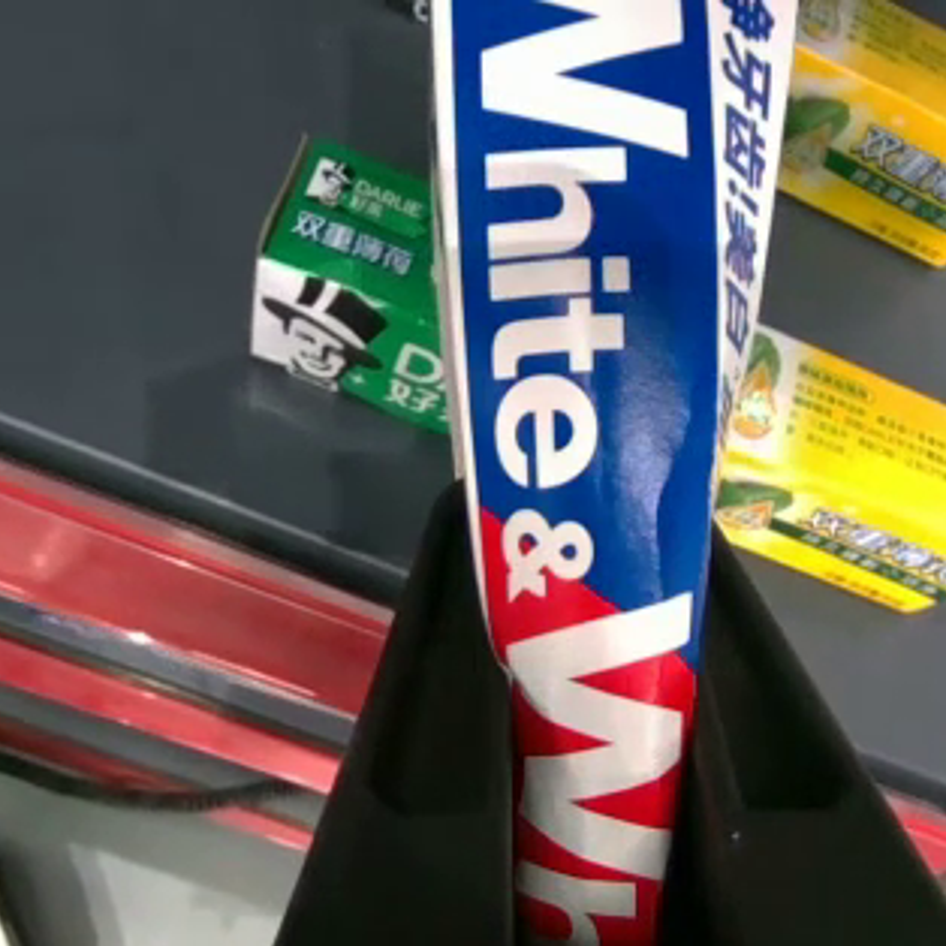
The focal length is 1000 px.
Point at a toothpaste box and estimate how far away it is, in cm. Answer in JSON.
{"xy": [341, 296], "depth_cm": 18.3}
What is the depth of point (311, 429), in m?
0.217
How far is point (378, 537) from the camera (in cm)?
21.6
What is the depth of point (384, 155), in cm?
24.3
